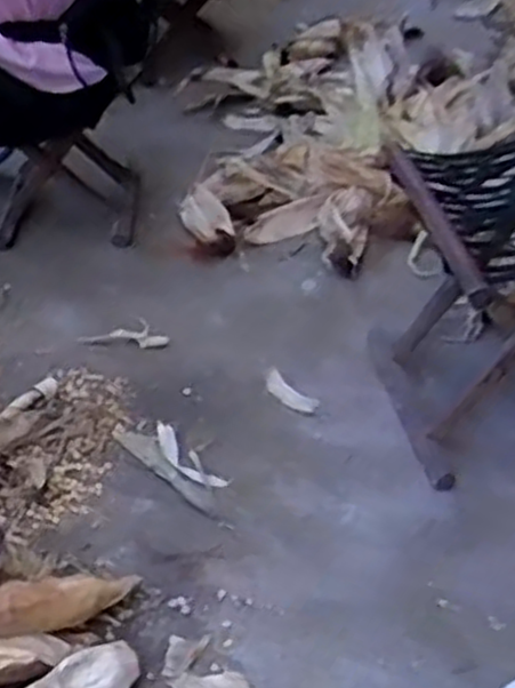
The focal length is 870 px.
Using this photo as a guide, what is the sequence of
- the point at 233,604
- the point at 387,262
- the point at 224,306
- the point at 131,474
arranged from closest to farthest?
1. the point at 233,604
2. the point at 131,474
3. the point at 224,306
4. the point at 387,262

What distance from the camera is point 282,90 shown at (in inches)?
81.67

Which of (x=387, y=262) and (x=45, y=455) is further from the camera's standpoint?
(x=387, y=262)

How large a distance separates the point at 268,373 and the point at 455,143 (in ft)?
3.05

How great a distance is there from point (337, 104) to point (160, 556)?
3.951ft

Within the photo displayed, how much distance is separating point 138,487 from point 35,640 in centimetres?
30.6

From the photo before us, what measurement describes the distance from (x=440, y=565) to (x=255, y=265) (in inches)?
27.74

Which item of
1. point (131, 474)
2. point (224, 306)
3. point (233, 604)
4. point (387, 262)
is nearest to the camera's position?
point (233, 604)

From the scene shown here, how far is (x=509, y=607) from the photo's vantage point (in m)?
1.00

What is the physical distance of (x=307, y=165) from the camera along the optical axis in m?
1.69

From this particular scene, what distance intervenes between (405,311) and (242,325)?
10.98 inches

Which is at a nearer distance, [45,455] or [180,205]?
[45,455]

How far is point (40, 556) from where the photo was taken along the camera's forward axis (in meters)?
1.05

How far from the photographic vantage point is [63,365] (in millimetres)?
1335

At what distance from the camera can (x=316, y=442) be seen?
4.065ft

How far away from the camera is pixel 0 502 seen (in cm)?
109.3

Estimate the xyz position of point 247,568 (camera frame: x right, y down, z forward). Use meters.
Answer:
(-0.013, 0.276, 1.045)

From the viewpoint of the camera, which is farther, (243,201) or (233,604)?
(243,201)

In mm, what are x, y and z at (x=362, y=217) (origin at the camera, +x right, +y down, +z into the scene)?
(196, -232, 1667)

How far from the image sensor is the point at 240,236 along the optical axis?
1.59m

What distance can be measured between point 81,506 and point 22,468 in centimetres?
10.0

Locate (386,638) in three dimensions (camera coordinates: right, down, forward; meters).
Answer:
(0.151, 0.343, 0.984)

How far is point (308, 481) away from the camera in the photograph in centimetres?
116.9
